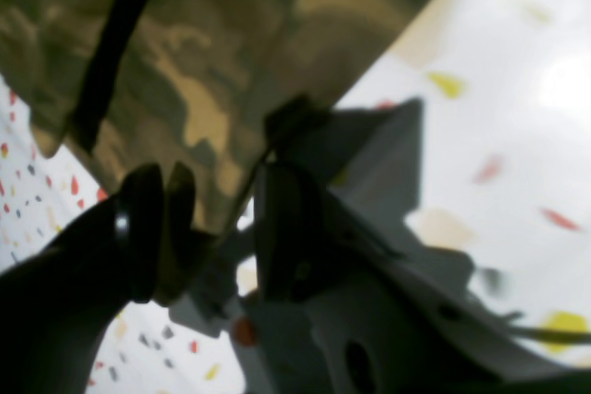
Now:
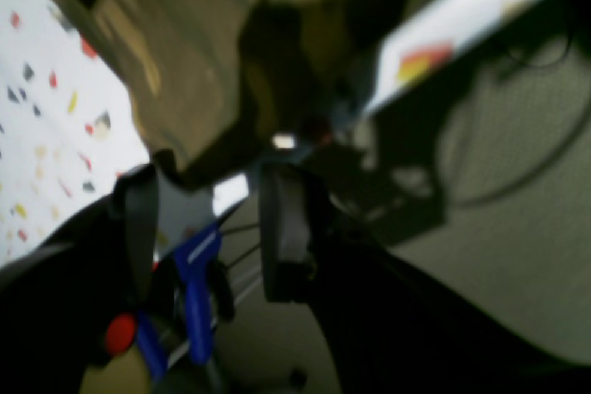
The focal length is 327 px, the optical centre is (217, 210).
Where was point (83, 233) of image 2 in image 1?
on the gripper
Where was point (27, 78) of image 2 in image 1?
[163, 336]
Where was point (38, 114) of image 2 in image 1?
[168, 367]
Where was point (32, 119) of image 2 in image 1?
[160, 367]
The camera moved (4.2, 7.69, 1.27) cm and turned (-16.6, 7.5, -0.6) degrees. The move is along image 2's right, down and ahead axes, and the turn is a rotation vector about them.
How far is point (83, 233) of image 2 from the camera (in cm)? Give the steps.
Match in image 1: it moves with the camera, so can't triangulate
Estimated depth ≈ 7.8 cm
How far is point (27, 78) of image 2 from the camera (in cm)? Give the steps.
Match in image 1: (163, 336)
Lens distortion: small
Without the rotation = (163, 336) rotated by (16.6, -7.5, 0.6) degrees = (122, 237)
Disparity in y = 237 − 78 = 159 px
Pixels from centre = 237 − 210 = 27 px
Depth = (focal length × move down − pixels from centre × move ahead) / disparity = (327 × 7.69 − 27 × 1.27) / 159 = (2514.63 − 34.29) / 159 = 2480.34 / 159 = 15.6 cm
